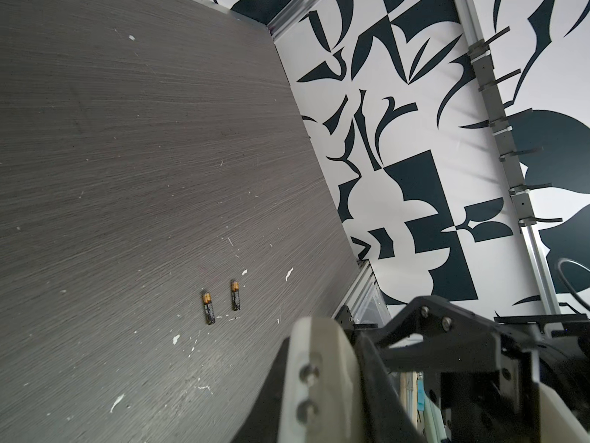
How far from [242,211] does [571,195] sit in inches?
27.65

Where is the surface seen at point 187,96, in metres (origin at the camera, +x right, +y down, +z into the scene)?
(-0.185, -0.205, 0.451)

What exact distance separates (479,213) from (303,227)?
1.487 ft

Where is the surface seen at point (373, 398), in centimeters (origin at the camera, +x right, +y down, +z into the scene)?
(2.3, 4.7, 7.0)

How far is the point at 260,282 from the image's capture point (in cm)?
47.9

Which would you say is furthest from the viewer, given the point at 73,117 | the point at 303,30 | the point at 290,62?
the point at 290,62

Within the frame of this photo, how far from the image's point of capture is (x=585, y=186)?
45.4 cm

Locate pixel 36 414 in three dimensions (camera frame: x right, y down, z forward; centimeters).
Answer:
(-23.3, 16.4, 26.6)

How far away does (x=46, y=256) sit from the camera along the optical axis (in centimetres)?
29.2

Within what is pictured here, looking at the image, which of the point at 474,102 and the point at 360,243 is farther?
the point at 360,243

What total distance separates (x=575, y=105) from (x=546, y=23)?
0.16 metres

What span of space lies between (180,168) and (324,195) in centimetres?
39.9

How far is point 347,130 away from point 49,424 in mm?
723

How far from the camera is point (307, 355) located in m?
0.07

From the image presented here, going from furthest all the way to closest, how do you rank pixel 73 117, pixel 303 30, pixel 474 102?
pixel 303 30
pixel 474 102
pixel 73 117

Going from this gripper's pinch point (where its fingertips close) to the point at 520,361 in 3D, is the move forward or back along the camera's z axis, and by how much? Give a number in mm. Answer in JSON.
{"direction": "forward", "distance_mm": 32}

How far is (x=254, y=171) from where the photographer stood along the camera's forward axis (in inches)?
20.87

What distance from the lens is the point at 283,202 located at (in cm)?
57.4

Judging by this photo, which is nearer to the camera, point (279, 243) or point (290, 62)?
point (279, 243)

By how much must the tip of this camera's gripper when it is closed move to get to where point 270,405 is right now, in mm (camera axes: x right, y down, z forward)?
(-17, -3, -29)

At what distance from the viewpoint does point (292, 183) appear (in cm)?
61.5

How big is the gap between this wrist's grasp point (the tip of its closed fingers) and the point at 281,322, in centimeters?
42.3

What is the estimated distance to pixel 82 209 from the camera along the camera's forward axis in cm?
31.9

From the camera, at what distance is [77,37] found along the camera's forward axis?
351mm

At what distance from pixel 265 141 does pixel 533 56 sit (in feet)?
1.92

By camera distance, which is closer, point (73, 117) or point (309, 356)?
point (309, 356)

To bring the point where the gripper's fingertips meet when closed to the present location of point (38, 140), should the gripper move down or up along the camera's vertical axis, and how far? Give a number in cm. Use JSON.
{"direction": "up", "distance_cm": 13.1}
